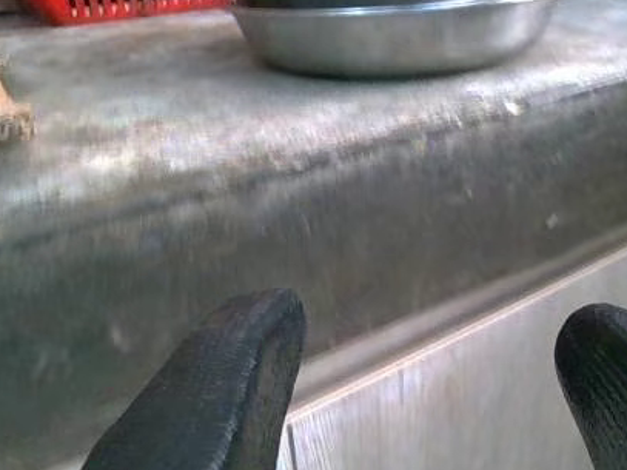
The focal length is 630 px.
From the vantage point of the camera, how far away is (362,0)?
25.4 cm

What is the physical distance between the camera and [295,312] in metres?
0.097

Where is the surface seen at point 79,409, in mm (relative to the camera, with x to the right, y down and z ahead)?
(-67, 50, 186)

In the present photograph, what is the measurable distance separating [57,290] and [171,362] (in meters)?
0.104

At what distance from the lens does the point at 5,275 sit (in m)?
0.163

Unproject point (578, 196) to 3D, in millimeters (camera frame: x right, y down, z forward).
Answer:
(116, -17, 264)

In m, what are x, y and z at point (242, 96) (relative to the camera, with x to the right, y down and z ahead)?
(-0.028, -0.056, 0.262)

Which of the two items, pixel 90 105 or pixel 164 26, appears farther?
pixel 164 26

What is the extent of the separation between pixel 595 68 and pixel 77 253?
0.725ft

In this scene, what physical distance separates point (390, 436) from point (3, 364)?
154 millimetres

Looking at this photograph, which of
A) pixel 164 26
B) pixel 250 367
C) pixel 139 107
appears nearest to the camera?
pixel 250 367

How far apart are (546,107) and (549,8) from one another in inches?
2.28

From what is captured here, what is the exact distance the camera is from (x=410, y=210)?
0.714ft

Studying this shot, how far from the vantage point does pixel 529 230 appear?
0.839 feet

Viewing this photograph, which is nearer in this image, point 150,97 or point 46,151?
point 46,151

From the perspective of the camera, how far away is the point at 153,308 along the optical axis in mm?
185

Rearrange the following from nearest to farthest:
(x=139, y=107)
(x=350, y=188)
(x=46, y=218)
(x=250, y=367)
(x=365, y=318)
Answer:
(x=250, y=367)
(x=46, y=218)
(x=350, y=188)
(x=365, y=318)
(x=139, y=107)

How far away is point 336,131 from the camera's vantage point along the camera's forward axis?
21.1cm

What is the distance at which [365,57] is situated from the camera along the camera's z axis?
10.01 inches

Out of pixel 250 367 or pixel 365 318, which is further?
pixel 365 318

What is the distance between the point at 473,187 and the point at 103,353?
0.450 ft

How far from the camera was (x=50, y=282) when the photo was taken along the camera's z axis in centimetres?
16.8

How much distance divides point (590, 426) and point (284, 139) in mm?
143
